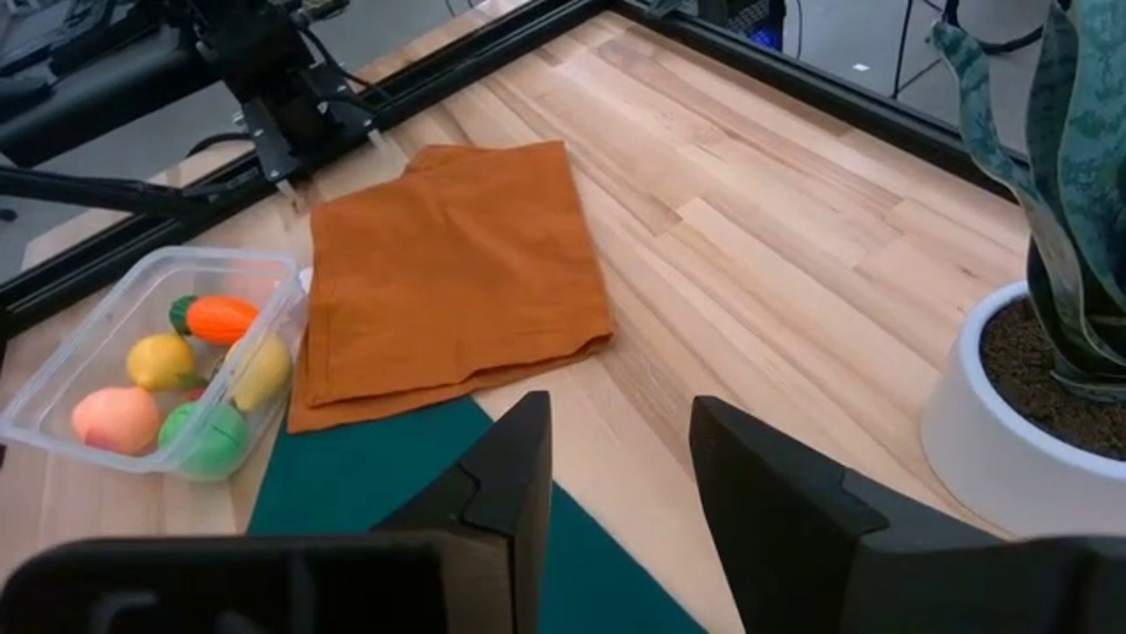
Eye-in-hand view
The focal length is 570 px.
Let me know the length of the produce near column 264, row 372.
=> About 2.0 in
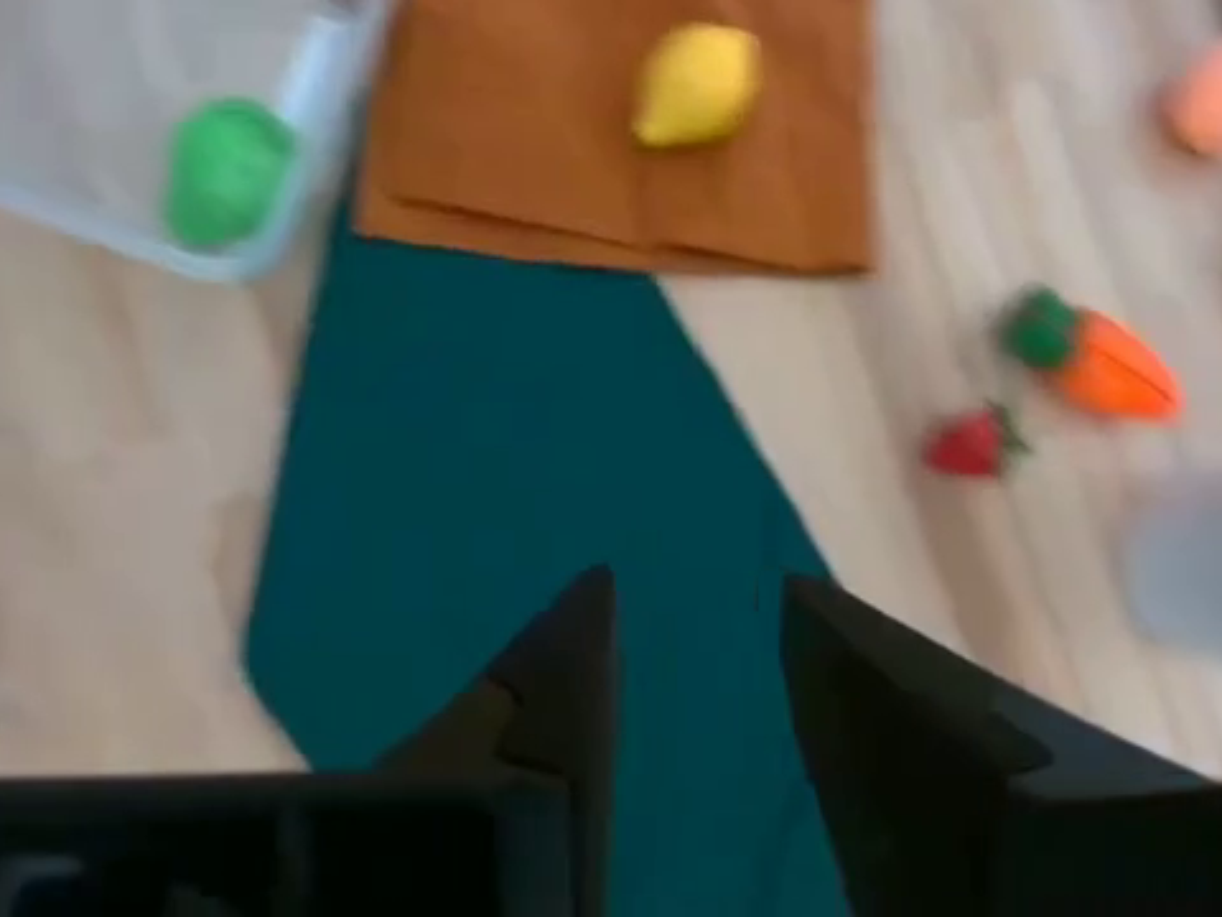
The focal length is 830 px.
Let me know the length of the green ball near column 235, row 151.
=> About 2.1 in
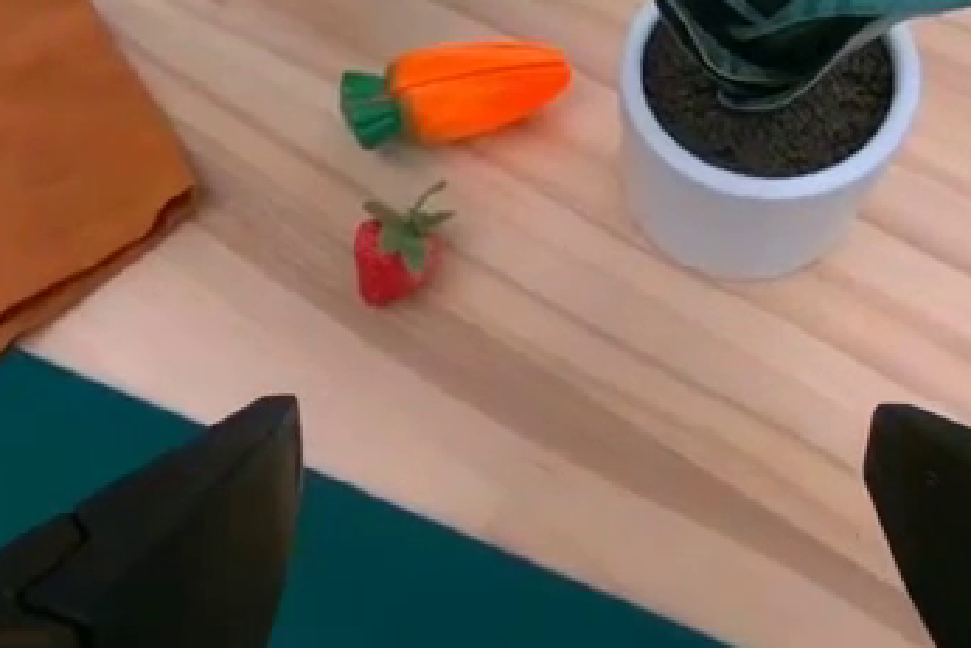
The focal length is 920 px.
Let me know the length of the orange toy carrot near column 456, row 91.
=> About 3.6 in
